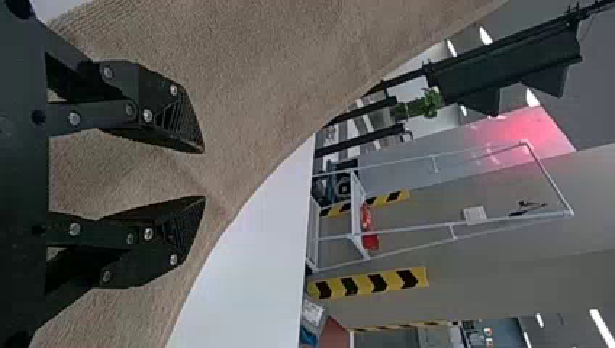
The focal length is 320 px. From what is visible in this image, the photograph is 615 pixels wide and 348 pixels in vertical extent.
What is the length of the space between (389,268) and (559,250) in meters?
0.91

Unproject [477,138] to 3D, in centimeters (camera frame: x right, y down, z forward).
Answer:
(127.5, -26.3, 241.2)

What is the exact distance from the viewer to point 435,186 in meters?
2.26

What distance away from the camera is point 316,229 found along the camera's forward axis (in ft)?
7.87

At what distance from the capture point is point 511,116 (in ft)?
7.95

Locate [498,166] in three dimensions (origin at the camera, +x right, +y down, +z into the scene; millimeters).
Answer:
(1292, -46, 2175)

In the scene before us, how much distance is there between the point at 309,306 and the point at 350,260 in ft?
1.36

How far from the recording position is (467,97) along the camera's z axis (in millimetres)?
1854

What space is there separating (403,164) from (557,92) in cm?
106.5

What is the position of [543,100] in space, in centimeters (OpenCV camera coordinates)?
(377.6, -117.7, 510.1)

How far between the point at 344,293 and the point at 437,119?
803.0 cm

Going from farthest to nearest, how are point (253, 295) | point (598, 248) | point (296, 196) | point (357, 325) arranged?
1. point (357, 325)
2. point (598, 248)
3. point (296, 196)
4. point (253, 295)

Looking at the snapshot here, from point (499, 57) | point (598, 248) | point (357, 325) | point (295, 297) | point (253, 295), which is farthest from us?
point (357, 325)

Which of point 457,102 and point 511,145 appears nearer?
point 457,102

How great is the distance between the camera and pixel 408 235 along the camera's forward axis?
6.853 ft

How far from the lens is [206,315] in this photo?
25.6 cm

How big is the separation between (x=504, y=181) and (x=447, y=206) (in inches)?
15.39

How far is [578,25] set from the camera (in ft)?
5.68

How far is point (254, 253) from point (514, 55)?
78.75 inches

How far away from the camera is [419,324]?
2.38 meters

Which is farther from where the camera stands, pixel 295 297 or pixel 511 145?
pixel 511 145

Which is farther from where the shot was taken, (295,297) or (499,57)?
(499,57)

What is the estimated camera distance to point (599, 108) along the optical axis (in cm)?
414.2
